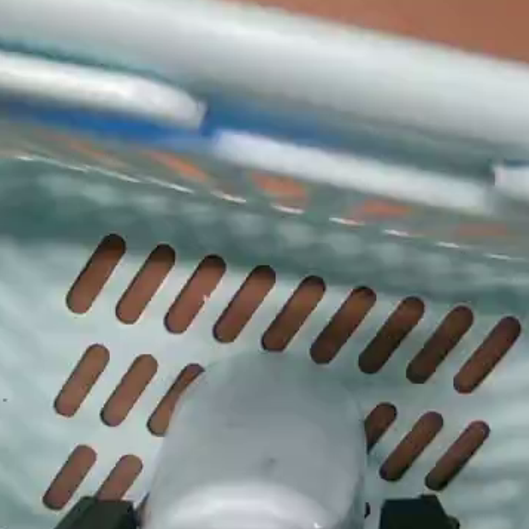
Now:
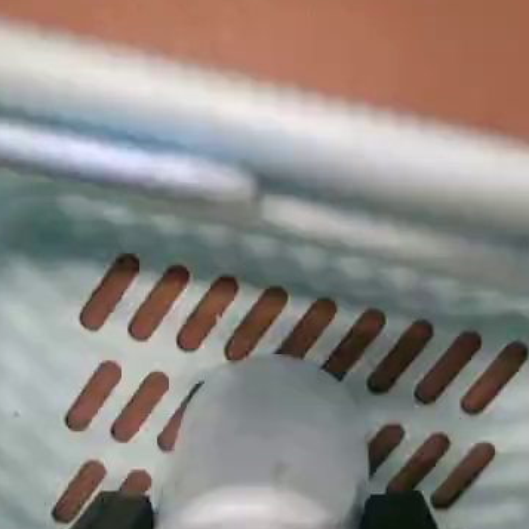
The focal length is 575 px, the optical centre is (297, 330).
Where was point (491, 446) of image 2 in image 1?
[485, 425]
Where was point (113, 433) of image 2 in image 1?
[102, 417]
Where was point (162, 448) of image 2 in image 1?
[152, 432]
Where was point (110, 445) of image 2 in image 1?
[100, 429]
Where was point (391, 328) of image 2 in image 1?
[381, 306]
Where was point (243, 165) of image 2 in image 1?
[184, 85]
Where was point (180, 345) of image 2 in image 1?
[167, 328]
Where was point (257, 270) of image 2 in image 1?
[243, 248]
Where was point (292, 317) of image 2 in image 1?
[281, 297]
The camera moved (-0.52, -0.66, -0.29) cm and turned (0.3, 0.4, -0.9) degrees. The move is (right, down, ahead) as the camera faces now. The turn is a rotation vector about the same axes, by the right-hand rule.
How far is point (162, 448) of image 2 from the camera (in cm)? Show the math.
In image 1: (152, 432)
Lens distortion: small
With the camera's turn undone = (152, 432) rotated by (-0.3, -0.4, 0.9) degrees = (146, 433)
Shift in x = 146 − 162 = -16 px
Pixels from centre = 146 − 297 = -151 px
Depth = (focal length × move right − pixels from centre × move ahead) / shift = (575 × (-0.52) − (-151) × (-0.29)) / (-16) = (-299 − 43.79) / (-16) = -342.79 / (-16) = 21.4 cm
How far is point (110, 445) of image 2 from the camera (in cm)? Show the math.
In image 1: (100, 429)
Lens distortion: small
With the camera's turn undone = (100, 429) rotated by (-0.3, -0.4, 0.9) degrees = (94, 429)
Shift in x = 94 − 110 = -16 px
Pixels from centre = 94 − 297 = -203 px
Depth = (focal length × move right − pixels from centre × move ahead) / shift = (575 × (-0.52) − (-203) × (-0.29)) / (-16) = (-299 − 58.87) / (-16) = -357.87 / (-16) = 22.4 cm
